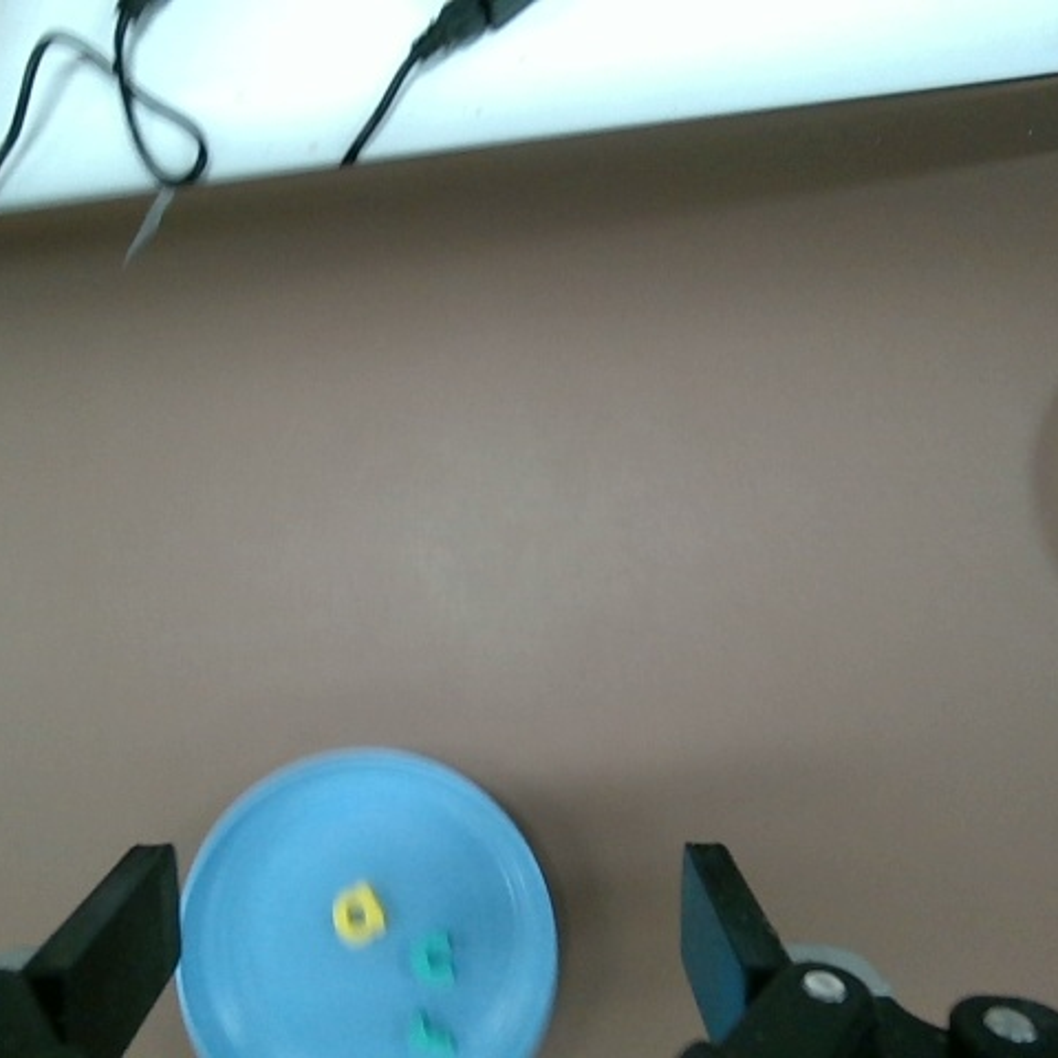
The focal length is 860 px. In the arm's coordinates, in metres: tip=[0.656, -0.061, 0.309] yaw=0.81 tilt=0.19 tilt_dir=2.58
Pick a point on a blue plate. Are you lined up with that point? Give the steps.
Blue plate: at (283, 979)
Where the gripper would land: (492, 703)
Error right in the image ≈ -0.114 m
Error up in the image ≈ -0.143 m
Image right, in the arm's axes = (cos(yaw), sin(yaw)) = (cos(0.81), sin(0.81)) = (0.689, 0.724)
Image up, in the arm's axes = (-sin(yaw), cos(yaw)) = (-0.724, 0.689)
Move = error right · image right + error up · image up = -0.114 · (0.689, 0.724) + (-0.143) · (-0.724, 0.689) = (0.025, -0.181) m
Goal = tip + move = (0.656, -0.061) + (0.025, -0.181) = (0.681, -0.242) m
Distance to move = √(0.025² + (-0.181)²) = 0.183 m
Lined up (within 0.02 m)? 0.183 ≥ 0.02, so no
